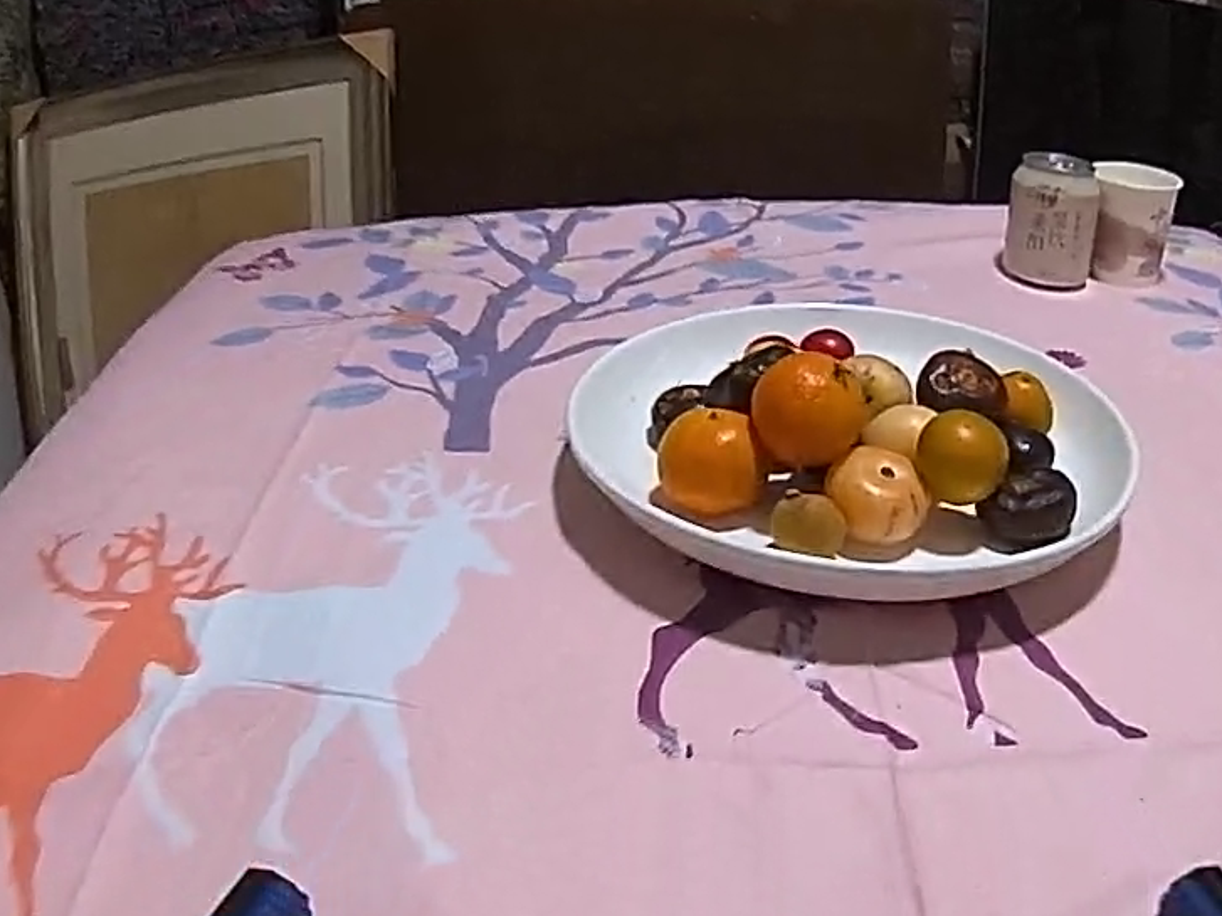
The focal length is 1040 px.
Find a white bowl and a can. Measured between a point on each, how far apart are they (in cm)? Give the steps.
White bowl: at (611, 409), depth ≈ 47.9 cm
Can: at (1049, 197), depth ≈ 66.2 cm
Difference in the image plane ≈ 33.8 cm
Depth difference = 66.2 − 47.9 = 18.3 cm
Straight-line distance = √(difference in the image plane² + depth difference²) = √(33.8² + 18.3²) = 38.4 cm
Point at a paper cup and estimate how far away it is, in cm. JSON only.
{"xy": [1133, 189], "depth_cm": 66.5}
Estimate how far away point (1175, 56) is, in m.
1.288
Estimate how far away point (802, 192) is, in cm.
147.2
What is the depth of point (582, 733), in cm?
34.3
